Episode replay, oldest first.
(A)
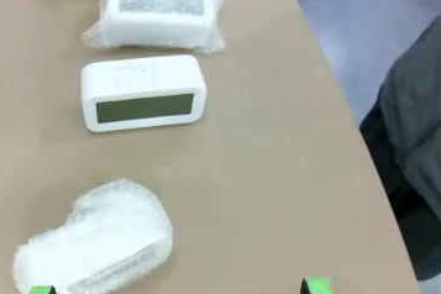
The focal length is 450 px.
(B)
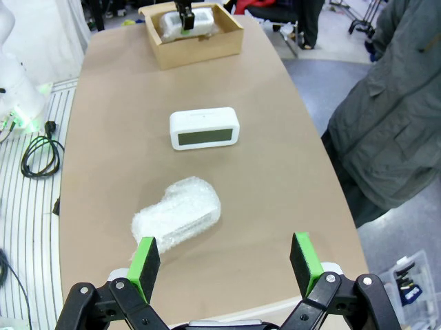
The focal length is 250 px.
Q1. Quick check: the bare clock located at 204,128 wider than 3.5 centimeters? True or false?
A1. True

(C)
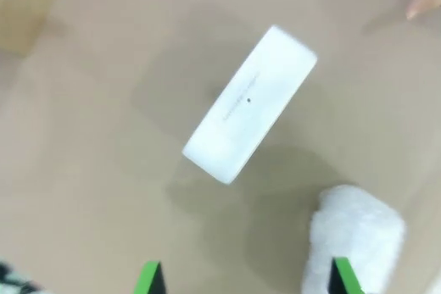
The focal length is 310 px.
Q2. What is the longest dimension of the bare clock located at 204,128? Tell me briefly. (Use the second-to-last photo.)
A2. 13.5 centimeters.

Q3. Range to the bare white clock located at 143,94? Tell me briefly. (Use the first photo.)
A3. Estimated at 47.2 centimeters.

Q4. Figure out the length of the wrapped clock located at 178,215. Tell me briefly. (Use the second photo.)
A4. About 15.0 centimeters, I think.

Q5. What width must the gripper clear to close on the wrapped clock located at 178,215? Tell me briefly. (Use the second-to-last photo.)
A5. Around 7.9 centimeters across.

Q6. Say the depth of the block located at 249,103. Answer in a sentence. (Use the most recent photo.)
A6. Its depth is about 23.9 centimeters.

